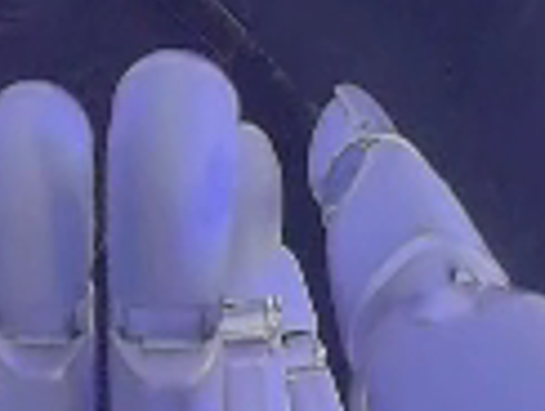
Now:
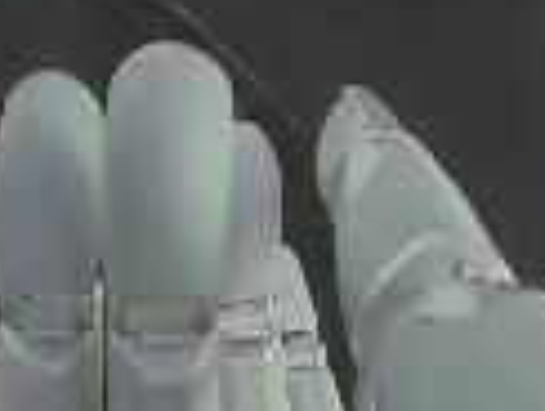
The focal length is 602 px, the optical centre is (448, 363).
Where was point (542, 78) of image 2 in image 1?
[531, 40]
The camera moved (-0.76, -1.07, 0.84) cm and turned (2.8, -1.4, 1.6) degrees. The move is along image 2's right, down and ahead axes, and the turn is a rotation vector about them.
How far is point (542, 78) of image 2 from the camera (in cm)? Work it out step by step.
Match in image 1: (531, 40)
Lens distortion: too large to triangulate
Estimated depth ≈ 106.9 cm
